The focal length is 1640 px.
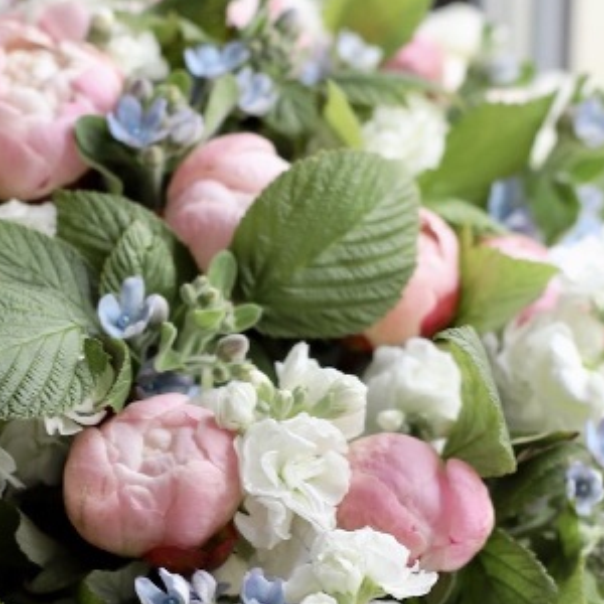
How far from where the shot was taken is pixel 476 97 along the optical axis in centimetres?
65

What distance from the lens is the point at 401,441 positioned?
1.48 ft

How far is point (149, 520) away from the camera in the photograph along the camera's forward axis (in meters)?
0.42

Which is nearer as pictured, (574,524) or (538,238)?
(574,524)

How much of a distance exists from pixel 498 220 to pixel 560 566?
0.14 m

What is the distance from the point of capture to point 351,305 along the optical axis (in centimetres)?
48

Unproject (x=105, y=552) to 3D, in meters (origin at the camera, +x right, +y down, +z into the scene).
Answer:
(-0.06, 0.07, 0.46)

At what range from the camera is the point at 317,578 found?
0.42 metres

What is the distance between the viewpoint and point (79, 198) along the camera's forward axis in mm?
478

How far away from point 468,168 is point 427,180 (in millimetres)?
21

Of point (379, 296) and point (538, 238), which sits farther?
point (538, 238)

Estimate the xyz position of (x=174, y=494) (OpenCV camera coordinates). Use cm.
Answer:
(-3, 5, 42)

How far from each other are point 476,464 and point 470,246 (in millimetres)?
85

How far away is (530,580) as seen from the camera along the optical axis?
47 cm

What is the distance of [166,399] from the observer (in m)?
0.43

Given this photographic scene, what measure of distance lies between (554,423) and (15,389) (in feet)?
0.55

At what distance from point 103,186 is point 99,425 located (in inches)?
4.0

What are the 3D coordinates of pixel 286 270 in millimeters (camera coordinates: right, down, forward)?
(-4, -9, 479)

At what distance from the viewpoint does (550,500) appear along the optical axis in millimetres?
490

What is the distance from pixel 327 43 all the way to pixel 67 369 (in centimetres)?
23

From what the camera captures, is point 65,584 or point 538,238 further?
point 538,238
